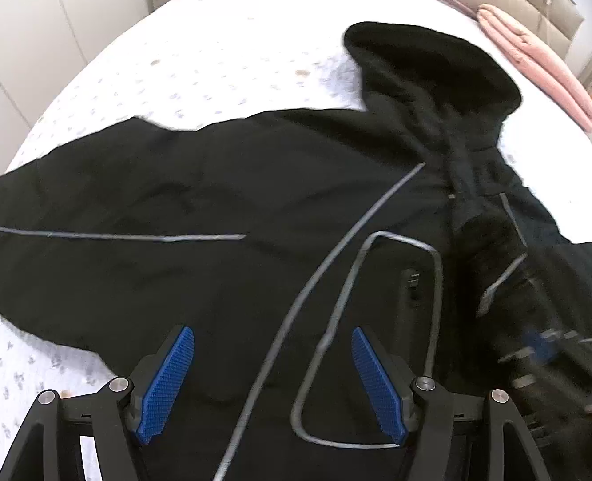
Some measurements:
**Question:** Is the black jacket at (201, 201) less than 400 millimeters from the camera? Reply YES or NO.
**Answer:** YES

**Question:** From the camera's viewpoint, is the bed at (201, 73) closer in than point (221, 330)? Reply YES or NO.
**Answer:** NO

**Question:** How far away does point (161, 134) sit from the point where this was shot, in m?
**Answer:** 0.256 meters

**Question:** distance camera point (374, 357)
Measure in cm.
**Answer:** 8.8 centimeters

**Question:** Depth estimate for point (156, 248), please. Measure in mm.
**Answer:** 208 millimeters

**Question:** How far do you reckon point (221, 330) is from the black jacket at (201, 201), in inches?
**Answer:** 4.4 inches

